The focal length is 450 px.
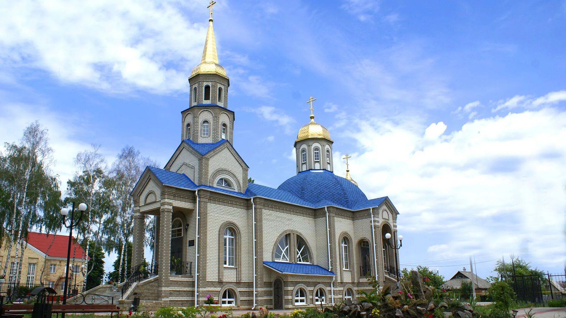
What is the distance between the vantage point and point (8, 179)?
24641 millimetres

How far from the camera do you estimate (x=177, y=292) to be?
18.9 metres

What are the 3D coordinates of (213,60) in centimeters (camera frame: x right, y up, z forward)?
(-398, 568, 2586)

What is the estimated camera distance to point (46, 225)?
25.8 meters

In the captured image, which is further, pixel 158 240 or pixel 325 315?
pixel 158 240

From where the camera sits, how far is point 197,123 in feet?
79.4

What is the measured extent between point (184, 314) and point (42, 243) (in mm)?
38580

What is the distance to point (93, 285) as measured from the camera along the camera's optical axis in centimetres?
3922

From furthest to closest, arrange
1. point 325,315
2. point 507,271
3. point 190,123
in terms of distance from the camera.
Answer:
1. point 507,271
2. point 190,123
3. point 325,315

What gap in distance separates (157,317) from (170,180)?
1049 cm

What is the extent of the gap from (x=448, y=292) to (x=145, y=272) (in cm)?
1246

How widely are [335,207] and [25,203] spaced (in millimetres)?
17527

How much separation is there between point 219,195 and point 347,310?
1071cm

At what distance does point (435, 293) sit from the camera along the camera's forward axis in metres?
13.6

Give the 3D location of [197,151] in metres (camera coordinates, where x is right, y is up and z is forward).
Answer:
(-4.24, 0.36, 22.33)

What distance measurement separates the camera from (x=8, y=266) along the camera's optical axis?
25.0m

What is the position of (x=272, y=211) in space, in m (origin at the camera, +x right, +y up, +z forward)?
(-0.54, -2.80, 24.02)

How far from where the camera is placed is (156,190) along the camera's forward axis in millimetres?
20453

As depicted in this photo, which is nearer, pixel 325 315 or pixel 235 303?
pixel 325 315

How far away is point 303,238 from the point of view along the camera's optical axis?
2566 centimetres

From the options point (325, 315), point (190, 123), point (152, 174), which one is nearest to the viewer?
point (325, 315)

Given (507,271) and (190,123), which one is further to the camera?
(507,271)

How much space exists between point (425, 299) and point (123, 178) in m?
21.2
